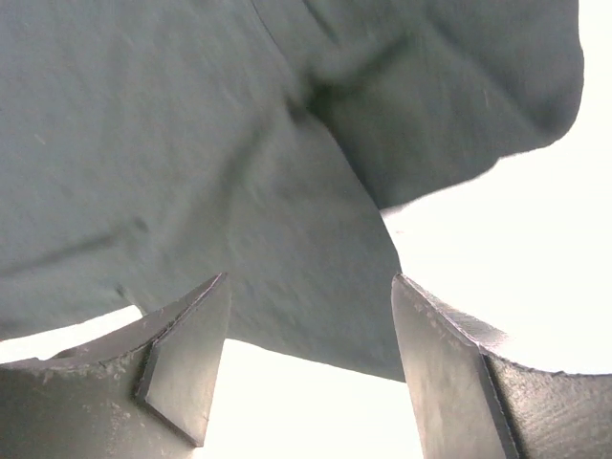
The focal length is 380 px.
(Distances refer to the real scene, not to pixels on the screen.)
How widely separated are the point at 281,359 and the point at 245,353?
0.101 feet

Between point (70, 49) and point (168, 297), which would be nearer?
point (70, 49)

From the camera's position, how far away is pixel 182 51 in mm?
202

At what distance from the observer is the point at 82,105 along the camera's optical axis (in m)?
0.244

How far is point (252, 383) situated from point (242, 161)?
174mm

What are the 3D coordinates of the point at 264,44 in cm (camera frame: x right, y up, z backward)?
(-2.4, 9.4, -18.3)

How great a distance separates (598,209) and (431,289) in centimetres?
8.2

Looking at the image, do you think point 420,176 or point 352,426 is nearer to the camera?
point 420,176

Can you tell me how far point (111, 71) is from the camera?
0.225 m

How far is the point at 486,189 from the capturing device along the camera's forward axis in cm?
17.1

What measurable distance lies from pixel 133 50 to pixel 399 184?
168mm

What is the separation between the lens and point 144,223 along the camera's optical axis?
0.265 metres

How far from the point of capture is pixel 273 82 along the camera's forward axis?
189mm

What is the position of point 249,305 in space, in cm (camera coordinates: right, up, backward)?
(-4.4, -4.8, -25.7)

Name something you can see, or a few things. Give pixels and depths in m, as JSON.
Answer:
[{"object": "cloth", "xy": [191, 143], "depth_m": 0.223}]

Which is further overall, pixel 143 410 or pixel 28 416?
pixel 143 410

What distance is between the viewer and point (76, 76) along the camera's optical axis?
237 millimetres

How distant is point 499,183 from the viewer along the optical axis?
167 millimetres
